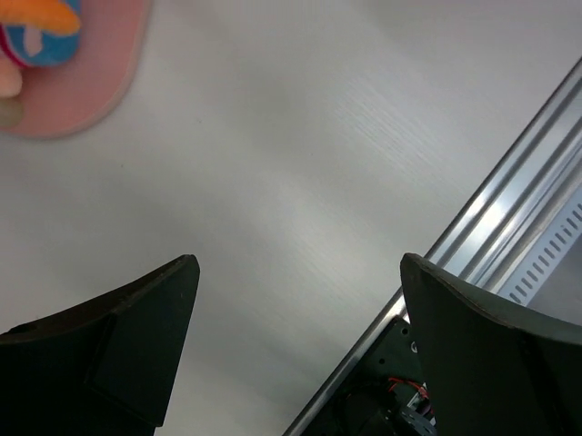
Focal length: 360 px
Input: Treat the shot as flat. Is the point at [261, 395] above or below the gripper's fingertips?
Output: In the shot, the point at [261, 395] is below the gripper's fingertips.
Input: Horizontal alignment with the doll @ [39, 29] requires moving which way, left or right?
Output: I'd say left.
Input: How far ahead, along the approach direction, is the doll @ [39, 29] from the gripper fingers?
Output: Estimated 180 mm.
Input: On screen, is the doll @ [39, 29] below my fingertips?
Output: No.
